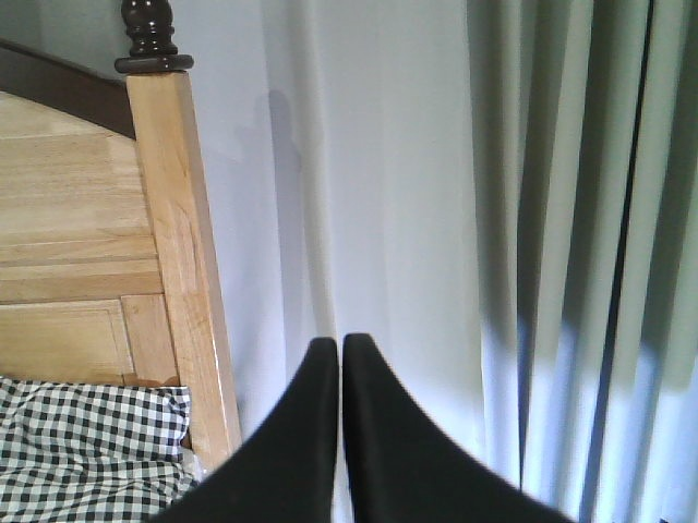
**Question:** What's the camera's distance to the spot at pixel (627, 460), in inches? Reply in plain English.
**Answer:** The spot at pixel (627, 460) lies at roughly 42.5 inches from the camera.

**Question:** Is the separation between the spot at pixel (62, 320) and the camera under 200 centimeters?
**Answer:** Yes.

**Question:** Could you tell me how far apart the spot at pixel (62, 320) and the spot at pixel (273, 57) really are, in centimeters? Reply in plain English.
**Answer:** As the crow flies, the spot at pixel (62, 320) to the spot at pixel (273, 57) is 48.8 centimeters.

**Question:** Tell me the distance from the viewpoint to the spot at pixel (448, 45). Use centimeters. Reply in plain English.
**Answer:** Looking through the camera, the spot at pixel (448, 45) is about 76.3 centimeters away.

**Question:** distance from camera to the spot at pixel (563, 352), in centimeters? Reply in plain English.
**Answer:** From the viewpoint of this photo, the spot at pixel (563, 352) is 102.0 centimeters away.

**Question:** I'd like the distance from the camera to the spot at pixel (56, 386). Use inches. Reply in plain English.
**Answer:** The spot at pixel (56, 386) has a depth from the camera of 31.4 inches.

